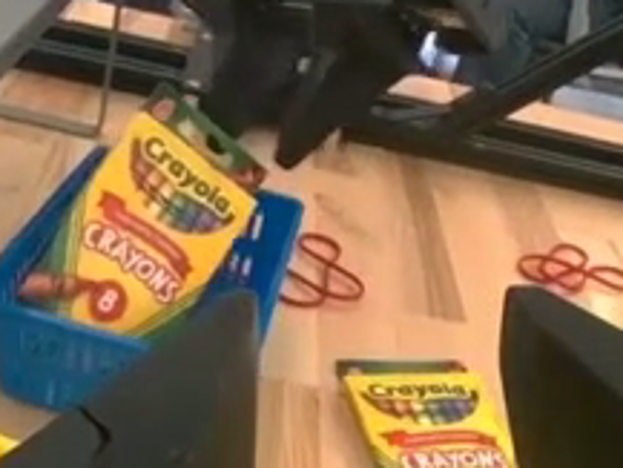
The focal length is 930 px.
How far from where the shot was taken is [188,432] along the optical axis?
71 millimetres

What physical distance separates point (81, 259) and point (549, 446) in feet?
1.07

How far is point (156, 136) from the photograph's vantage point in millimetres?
402

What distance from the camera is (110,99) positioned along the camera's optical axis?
2.229 ft

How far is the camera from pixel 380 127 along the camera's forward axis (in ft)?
2.35

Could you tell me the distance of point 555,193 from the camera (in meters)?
0.73

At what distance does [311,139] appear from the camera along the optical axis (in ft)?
1.38

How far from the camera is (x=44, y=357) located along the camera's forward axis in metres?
0.37

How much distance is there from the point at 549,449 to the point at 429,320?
0.44 m

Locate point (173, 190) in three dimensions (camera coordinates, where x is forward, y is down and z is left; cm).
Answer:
(40.2, -1.9, 6.0)

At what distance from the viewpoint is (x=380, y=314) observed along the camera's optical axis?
524mm

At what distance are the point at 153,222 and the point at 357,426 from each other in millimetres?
134

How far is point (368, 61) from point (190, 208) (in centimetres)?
10.3

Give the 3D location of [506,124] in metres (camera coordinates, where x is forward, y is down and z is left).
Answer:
(0.751, -0.089, -0.158)

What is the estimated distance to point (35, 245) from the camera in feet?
1.33

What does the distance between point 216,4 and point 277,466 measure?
212 millimetres

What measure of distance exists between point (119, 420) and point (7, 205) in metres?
0.48

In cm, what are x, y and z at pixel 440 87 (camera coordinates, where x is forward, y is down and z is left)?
(82.6, -13.2, -11.5)
